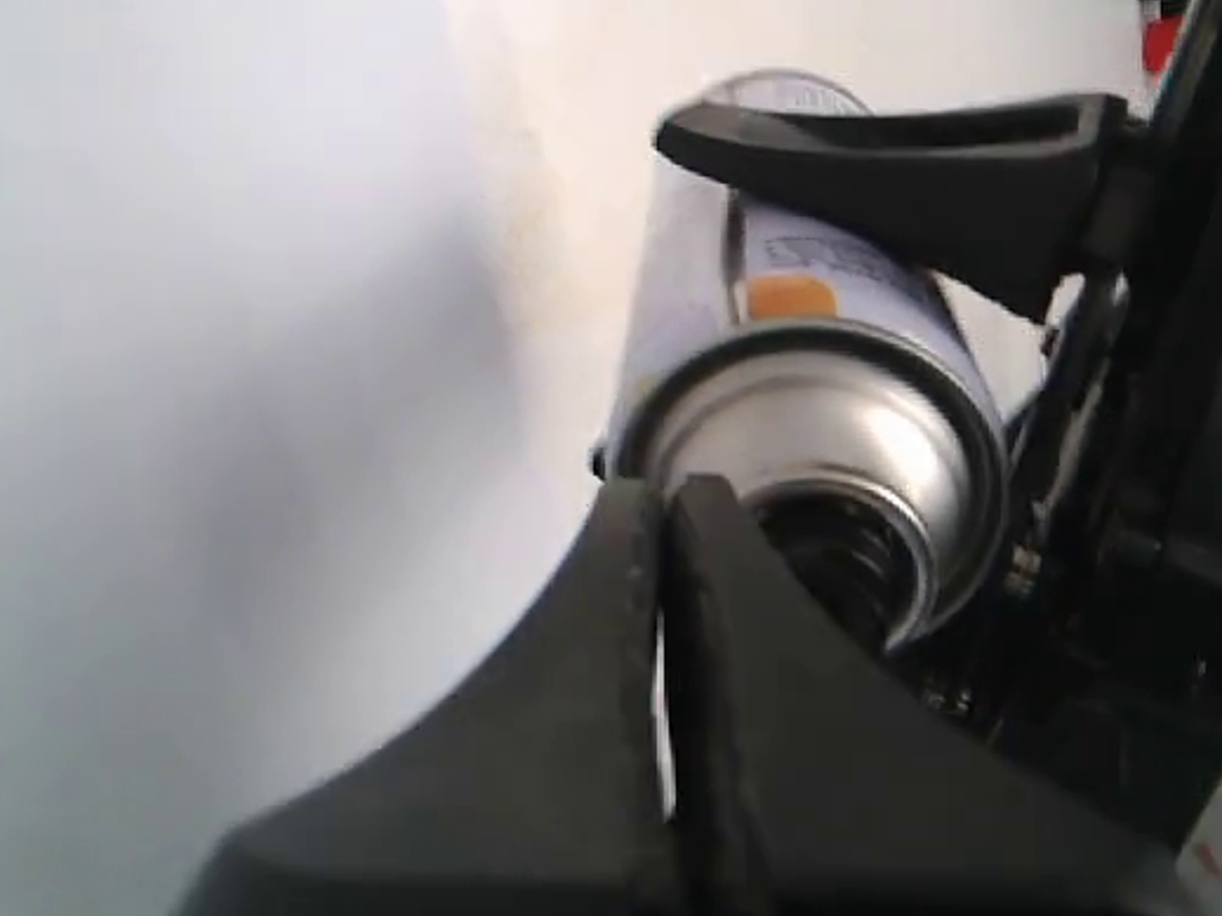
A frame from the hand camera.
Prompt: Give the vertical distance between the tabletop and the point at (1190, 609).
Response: 0.180 m

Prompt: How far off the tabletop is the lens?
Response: 0.226 m

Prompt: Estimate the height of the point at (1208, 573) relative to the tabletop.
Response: 0.182 m

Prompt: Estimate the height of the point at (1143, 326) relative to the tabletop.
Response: 0.165 m

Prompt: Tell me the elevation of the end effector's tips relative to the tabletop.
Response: 0.154 m

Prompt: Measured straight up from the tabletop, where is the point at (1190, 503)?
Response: 0.177 m

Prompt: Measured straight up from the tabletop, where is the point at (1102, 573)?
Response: 0.166 m

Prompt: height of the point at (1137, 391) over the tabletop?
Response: 0.166 m

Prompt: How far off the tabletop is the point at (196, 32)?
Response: 0.000 m

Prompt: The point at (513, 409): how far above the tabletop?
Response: 0.000 m

